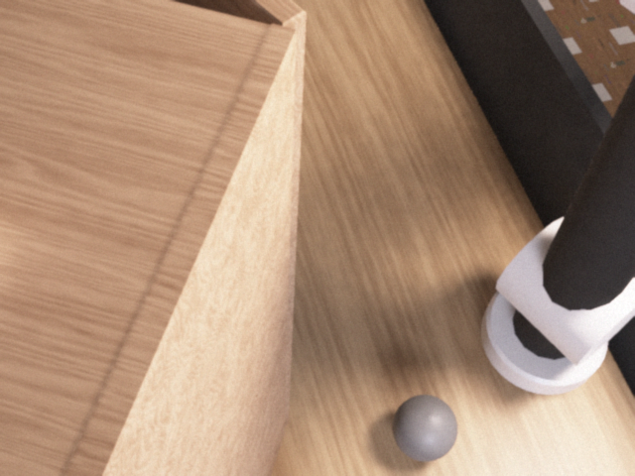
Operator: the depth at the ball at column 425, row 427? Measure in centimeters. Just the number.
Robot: 78.0
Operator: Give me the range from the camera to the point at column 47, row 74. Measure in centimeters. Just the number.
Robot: 32.9
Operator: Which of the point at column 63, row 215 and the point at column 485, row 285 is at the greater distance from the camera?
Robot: point at column 485, row 285
